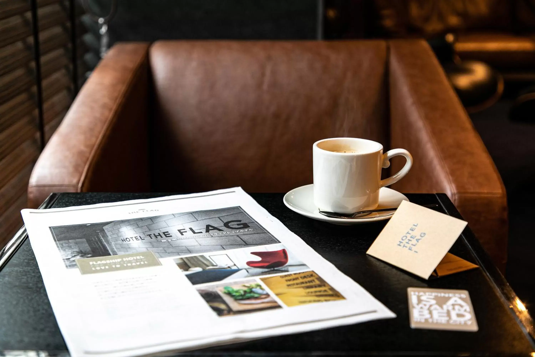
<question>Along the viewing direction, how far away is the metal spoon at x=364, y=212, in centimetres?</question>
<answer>approximately 95.3 centimetres</answer>
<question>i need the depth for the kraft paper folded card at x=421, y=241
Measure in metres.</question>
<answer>approximately 0.852 metres</answer>
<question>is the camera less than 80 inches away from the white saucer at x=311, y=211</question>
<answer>yep</answer>
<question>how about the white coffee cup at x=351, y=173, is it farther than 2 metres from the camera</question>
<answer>nope</answer>
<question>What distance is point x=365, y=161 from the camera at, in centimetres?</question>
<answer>approximately 93.4 centimetres</answer>
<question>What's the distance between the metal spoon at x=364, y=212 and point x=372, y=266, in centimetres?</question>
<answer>approximately 11.5 centimetres</answer>
